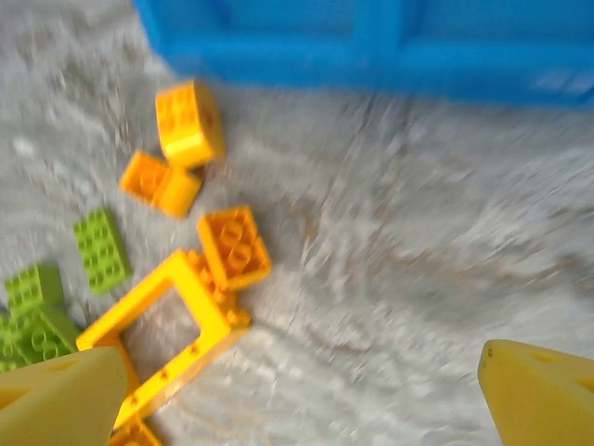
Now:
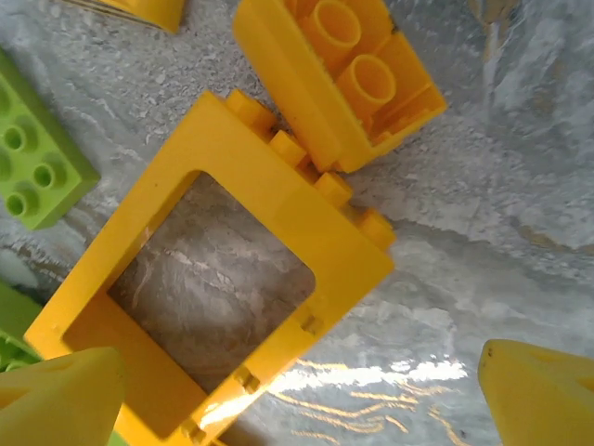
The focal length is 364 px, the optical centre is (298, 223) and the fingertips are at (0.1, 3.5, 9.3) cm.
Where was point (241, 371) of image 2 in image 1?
[161, 371]
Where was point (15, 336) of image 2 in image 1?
[69, 342]
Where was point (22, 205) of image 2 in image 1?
[95, 282]
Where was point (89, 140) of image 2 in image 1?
[134, 257]
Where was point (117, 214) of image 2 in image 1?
[134, 291]
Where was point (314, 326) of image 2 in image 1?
[195, 352]
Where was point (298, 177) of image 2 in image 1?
[203, 289]
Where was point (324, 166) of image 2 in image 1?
[217, 286]
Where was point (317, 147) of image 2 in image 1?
[215, 278]
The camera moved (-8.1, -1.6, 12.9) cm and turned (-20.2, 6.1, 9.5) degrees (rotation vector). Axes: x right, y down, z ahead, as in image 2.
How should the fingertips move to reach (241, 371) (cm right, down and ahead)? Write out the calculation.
In image 1: (161, 371)
Lens distortion: small
Without the rotation = (161, 371) rotated by (20.2, -6.1, -9.5) degrees = (144, 261)
Parallax in y = 261 - 371 = -110 px
Pixels from centre = 261 - 223 = 38 px
Depth = (focal length × move down - pixels from centre × move ahead) / parallax = (364 × (-1.6) - 38 × 12.9) / (-110) = (-582.4 - 490.2) / (-110) = -1072.6 / (-110) = 9.8 cm
Right of the camera = (x - centre x) × depth / focal length = (241 - 298) × 9.8 / 364 = -1.5 cm
Down from the camera = (y - centre y) × depth / focal length = (371 - 223) × 9.8 / 364 = 4.0 cm
From the fingertips = (right, down, depth) - fingertips = (-1.5, 4.0, 9.8) - (0.1, 3.5, 9.3) = (-1.6, 0.5, 0.5) cm
Between the fingers? yes
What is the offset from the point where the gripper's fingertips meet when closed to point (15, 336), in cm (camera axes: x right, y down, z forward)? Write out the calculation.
In image 1: (69, 342)
Lens distortion: small
Without the rotation = (69, 342) rotated by (20.2, -6.1, -9.5) degrees = (42, 253)
Parallax in y = 253 - 336 = -83 px
Pixels from centre = 253 - 223 = 30 px
Depth = (focal length × move down - pixels from centre × move ahead) / parallax = (364 × (-1.6) - 30 × 12.9) / (-83) = (-582.4 - 387) / (-83) = -969.4 / (-83) = 11.7 cm
Right of the camera = (x - centre x) × depth / focal length = (15 - 298) × 11.7 / 364 = -9.1 cm
Down from the camera = (y - centre y) × depth / focal length = (336 - 223) × 11.7 / 364 = 3.6 cm
From the fingertips = (right, down, depth) - fingertips = (-9.1, 3.6, 11.7) - (0.1, 3.5, 9.3) = (-9.2, 0.1, 2.4) cm
Between the fingers? no
